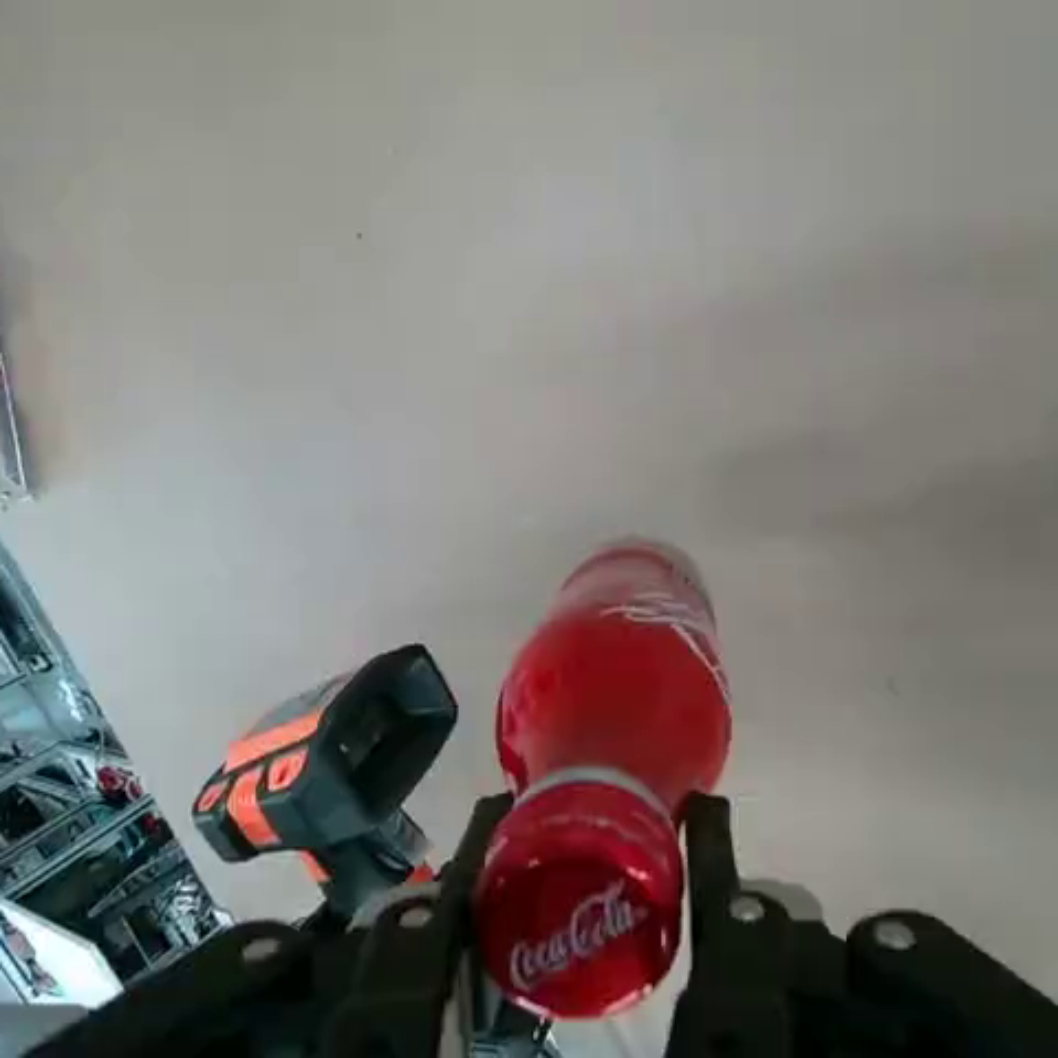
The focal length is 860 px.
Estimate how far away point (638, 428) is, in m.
0.517
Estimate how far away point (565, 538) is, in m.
0.578
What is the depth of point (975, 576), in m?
0.450
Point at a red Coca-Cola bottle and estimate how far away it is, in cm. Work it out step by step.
Location: (616, 715)
Opposite edges: (502, 768), (695, 790)
Size in the image = √((695 − 502)² + (790 − 768)²) = 194 px
Physical size ≈ 3.6 cm
Depth = focal length × physical size ÷ size in the image = 860 × 3.6 ÷ 194 = 16.0 cm
